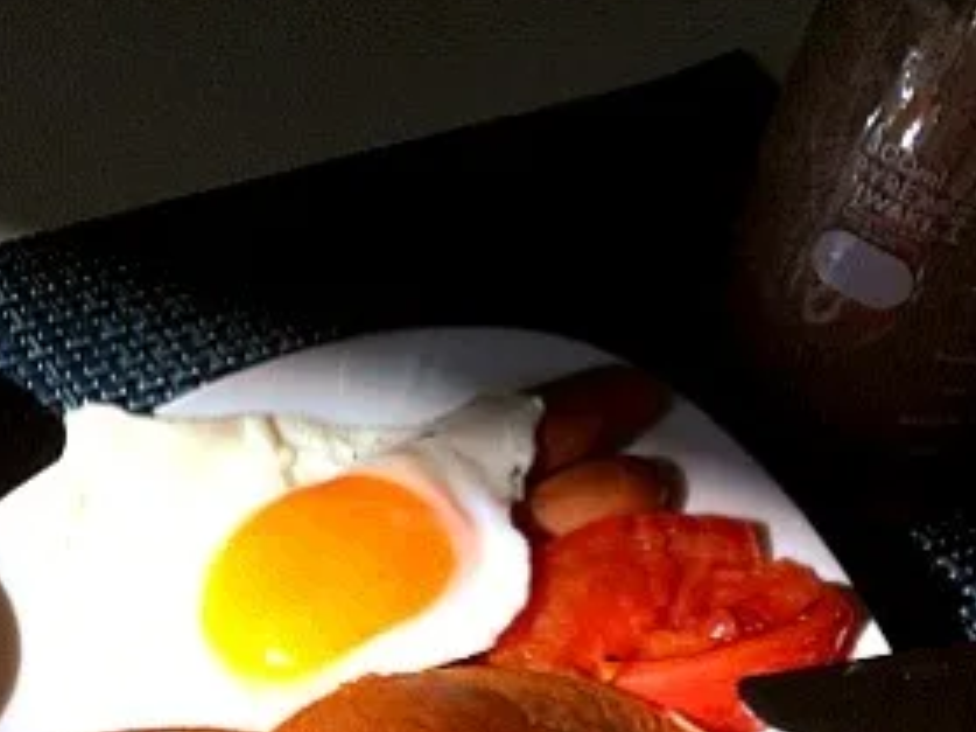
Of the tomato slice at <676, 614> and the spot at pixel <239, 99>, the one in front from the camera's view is the tomato slice at <676, 614>.
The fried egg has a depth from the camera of 56.3 cm.
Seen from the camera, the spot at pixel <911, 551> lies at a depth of 59.8 cm.
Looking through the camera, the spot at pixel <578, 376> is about 59.6 cm away.
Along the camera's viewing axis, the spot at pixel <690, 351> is 62.8 cm out.
